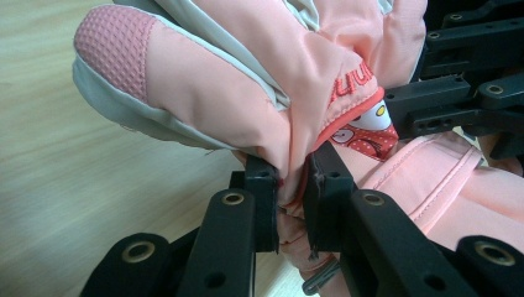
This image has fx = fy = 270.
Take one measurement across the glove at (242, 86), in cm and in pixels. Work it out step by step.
Real size ≈ 9.7 cm
Opposite edges: (86, 20), (348, 132)
Size in pixels = √((348 − 86)² + (132 − 20)²) = 285 px
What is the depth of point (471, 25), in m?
0.14
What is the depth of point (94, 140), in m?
0.21
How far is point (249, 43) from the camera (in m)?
0.08
